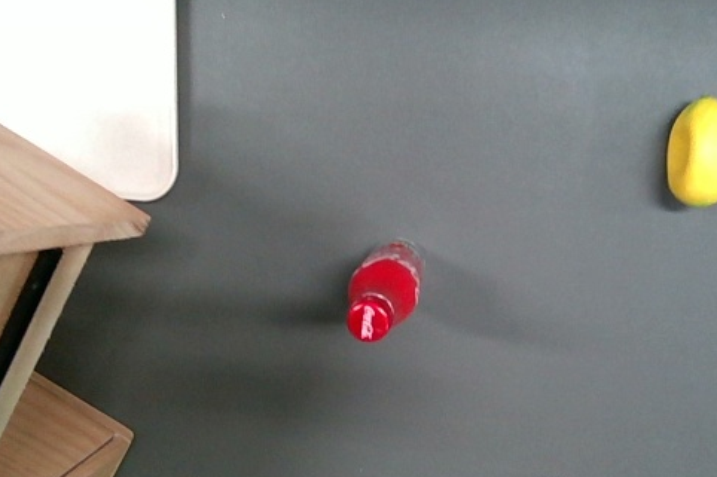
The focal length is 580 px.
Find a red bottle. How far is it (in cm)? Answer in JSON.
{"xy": [384, 283], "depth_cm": 39.8}
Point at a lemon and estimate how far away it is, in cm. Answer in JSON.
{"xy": [705, 131], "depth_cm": 45.0}
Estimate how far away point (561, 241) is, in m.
0.52
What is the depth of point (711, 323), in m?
0.53
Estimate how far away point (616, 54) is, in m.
0.48
